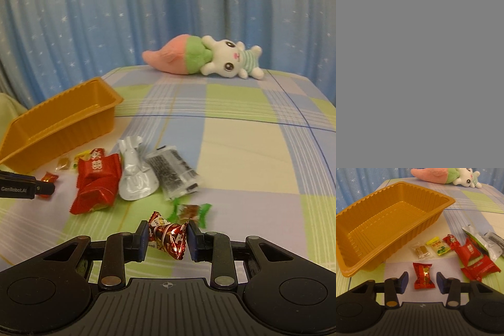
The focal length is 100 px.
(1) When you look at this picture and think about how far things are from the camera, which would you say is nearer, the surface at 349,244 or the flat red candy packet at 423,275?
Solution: flat red candy packet at 423,275
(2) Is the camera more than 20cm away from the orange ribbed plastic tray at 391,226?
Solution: yes
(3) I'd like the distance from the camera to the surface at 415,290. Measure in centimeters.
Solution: 16.7
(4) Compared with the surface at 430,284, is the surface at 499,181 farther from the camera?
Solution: yes
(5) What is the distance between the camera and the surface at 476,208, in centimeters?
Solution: 31.3
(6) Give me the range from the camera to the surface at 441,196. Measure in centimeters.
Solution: 23.2
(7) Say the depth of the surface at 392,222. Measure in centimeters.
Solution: 26.6
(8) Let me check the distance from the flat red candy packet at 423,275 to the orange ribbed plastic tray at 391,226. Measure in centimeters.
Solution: 15.5
